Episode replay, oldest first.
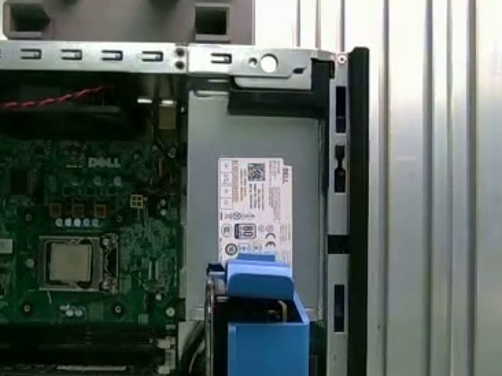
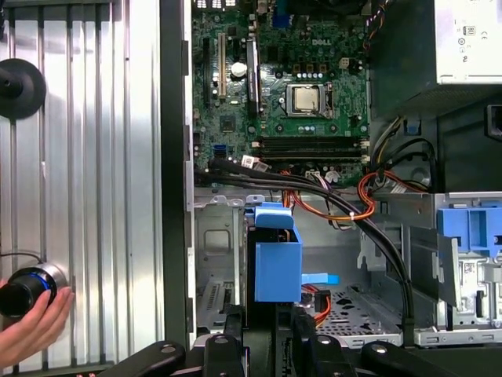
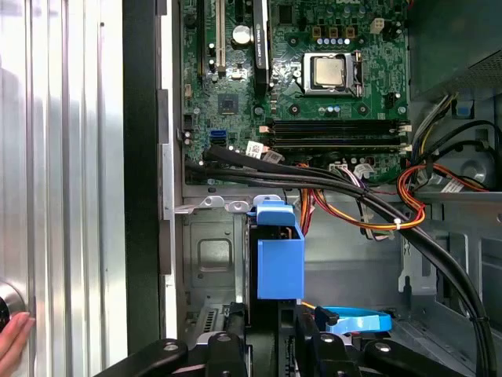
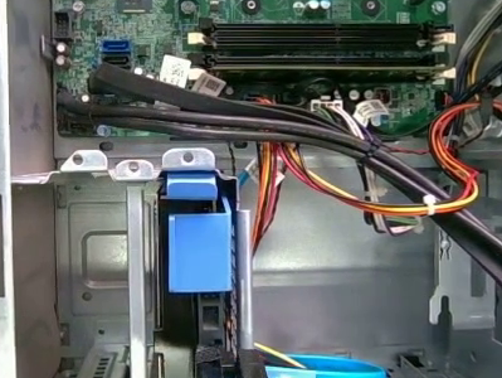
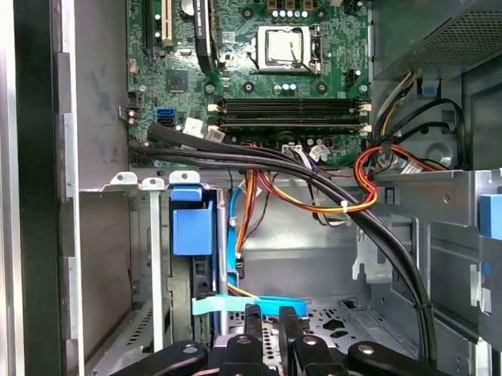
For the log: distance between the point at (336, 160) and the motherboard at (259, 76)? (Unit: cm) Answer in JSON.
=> {"value_cm": 11.7}
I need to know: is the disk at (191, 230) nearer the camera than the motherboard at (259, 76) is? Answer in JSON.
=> {"value": true}
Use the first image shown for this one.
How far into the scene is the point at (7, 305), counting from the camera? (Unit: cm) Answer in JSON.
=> {"value_cm": 42.6}
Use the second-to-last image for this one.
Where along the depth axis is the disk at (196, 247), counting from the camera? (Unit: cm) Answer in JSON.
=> {"value_cm": 16.6}
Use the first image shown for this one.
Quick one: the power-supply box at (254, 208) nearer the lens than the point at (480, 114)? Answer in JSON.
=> {"value": true}
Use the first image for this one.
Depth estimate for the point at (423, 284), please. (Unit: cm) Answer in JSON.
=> {"value_cm": 48.3}
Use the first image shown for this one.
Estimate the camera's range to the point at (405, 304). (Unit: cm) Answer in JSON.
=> {"value_cm": 48.0}
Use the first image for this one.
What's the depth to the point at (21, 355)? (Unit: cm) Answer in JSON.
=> {"value_cm": 41.5}
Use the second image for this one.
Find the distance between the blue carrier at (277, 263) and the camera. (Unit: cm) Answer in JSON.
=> {"value_cm": 12.9}
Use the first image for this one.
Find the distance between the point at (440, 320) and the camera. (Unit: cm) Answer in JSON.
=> {"value_cm": 48.1}
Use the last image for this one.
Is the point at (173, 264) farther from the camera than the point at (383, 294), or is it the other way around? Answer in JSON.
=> {"value": "point at (383, 294)"}
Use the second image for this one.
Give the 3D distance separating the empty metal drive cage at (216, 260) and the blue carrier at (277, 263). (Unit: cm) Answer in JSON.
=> {"value_cm": 32.1}
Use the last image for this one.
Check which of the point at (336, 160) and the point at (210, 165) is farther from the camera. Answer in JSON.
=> {"value": "point at (336, 160)"}
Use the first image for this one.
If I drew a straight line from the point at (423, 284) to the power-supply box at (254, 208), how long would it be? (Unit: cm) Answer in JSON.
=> {"value_cm": 23.8}
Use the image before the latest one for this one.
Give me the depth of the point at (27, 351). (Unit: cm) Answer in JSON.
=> {"value_cm": 23.5}
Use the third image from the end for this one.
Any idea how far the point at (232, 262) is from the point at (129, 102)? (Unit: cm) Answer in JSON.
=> {"value_cm": 22.0}
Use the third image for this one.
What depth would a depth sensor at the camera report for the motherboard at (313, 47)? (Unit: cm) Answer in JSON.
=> {"value_cm": 33.4}
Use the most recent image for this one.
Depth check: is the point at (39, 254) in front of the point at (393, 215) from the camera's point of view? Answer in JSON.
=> {"value": true}
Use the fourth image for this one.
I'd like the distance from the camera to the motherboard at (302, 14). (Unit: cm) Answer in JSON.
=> {"value_cm": 31.0}
